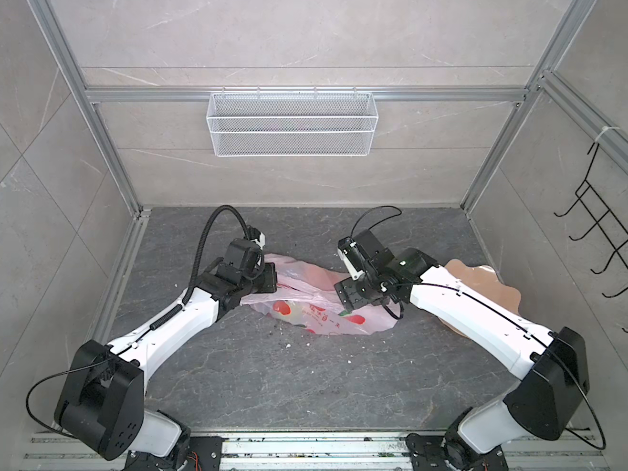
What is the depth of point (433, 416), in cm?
80.8
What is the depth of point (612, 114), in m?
0.732
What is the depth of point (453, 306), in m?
0.505
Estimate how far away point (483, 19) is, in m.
0.817
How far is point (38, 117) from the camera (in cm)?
79.8
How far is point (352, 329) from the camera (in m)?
0.838
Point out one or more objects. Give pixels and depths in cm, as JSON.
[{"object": "white wire mesh basket", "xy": [315, 115], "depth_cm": 93.8}, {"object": "aluminium base rail", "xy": [248, 458], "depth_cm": 75.8}]
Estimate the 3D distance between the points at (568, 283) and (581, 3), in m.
0.638
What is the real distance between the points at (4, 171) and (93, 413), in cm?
55.0
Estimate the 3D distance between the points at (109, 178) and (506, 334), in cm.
111.1
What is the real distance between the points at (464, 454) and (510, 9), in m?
0.963
